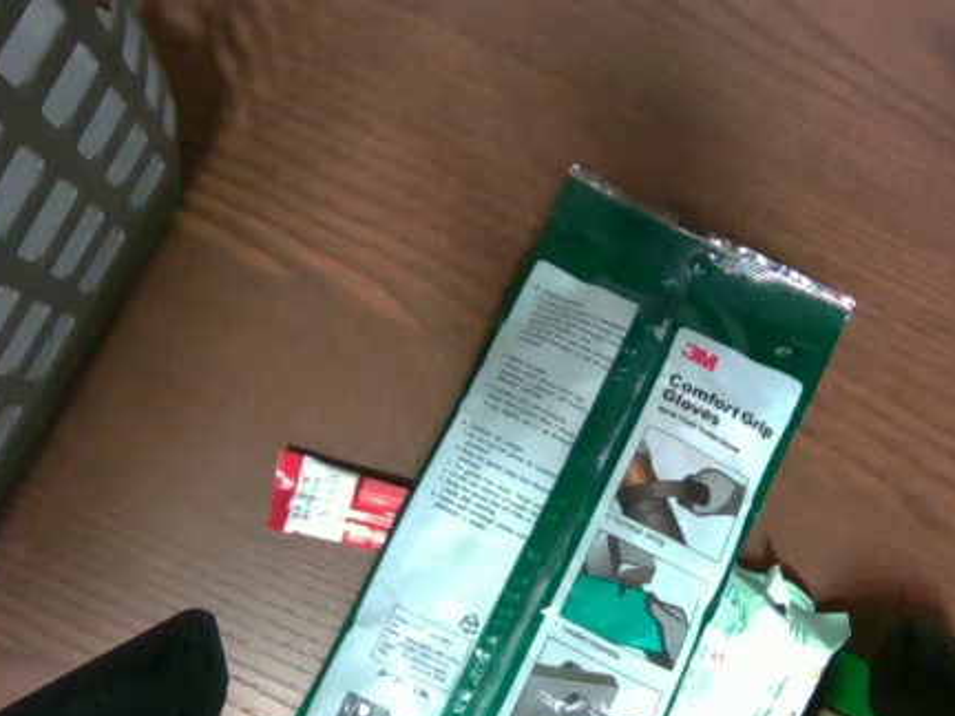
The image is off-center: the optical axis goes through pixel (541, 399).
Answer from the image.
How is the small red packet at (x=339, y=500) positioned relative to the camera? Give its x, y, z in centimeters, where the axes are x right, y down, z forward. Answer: -8.6, 4.3, 30.2
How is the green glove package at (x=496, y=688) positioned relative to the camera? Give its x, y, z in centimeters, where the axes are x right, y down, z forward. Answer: -1.8, 11.4, 28.4
